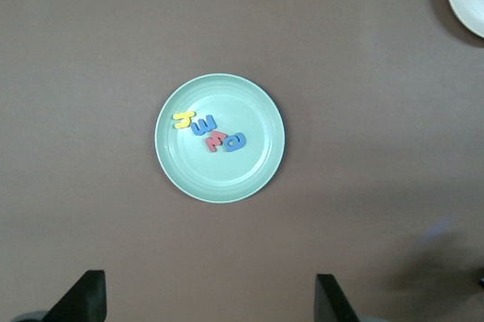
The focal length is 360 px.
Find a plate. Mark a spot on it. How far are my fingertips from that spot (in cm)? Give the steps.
Where the fingertips would meet: at (211, 291), depth: about 16.4 cm
Plate: at (227, 173), depth: about 57.1 cm
Forward = object depth - fingertip depth = 57.1 - 16.4 = 40.7 cm
Right of the fingertips: about 0.1 cm
Down from the fingertips: about -3.6 cm
Straight-line distance = sqrt(forward^2 + right^2 + down^2) = sqrt(40.7^2 + 0.1^2 + (-3.6)^2) = 40.9 cm
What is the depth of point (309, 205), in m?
0.577
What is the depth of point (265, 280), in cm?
59.2
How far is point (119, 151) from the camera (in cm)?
57.9
